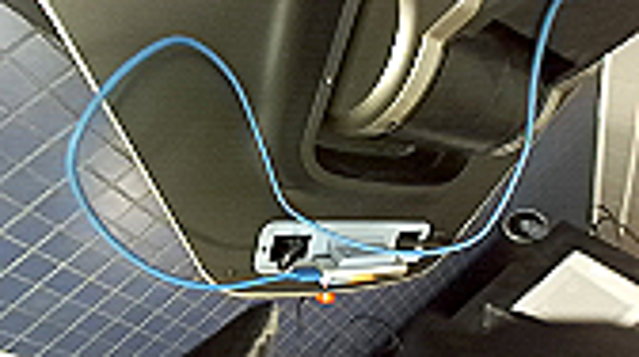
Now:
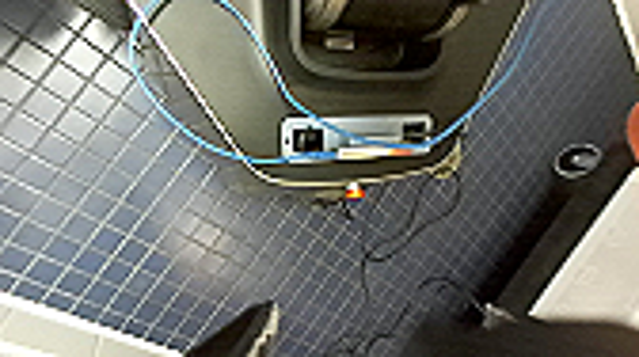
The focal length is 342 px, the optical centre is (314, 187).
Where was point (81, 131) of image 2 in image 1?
out of view
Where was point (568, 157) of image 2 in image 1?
[518, 220]
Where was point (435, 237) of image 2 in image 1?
hidden
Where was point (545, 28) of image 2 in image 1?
hidden
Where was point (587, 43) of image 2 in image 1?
[566, 118]
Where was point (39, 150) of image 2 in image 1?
out of view
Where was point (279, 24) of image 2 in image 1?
[290, 115]
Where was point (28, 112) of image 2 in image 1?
out of view
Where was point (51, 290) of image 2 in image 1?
out of view
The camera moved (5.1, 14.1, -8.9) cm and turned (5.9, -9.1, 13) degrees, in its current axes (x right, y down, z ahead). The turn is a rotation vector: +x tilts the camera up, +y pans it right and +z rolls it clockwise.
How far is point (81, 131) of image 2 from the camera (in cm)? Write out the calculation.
Same point in image 1: out of view, so can't triangulate
Estimated depth ≈ 57.6 cm
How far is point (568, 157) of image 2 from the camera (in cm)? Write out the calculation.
Same point in image 1: (518, 220)
Lens distortion: small
Without the rotation = (518, 220) rotated by (-5.9, 9.1, -13) degrees = (609, 202)
Shift in y = 202 - 157 = 45 px
Pixels from centre = 202 - 187 = 15 px
Depth = (focal length × move down - pixels from centre × move ahead) / shift = (342 × 14.1 - 15 × (-8.9)) / 45 = (4822.2 - (-133.5)) / 45 = 4955.7 / 45 = 110.1 cm
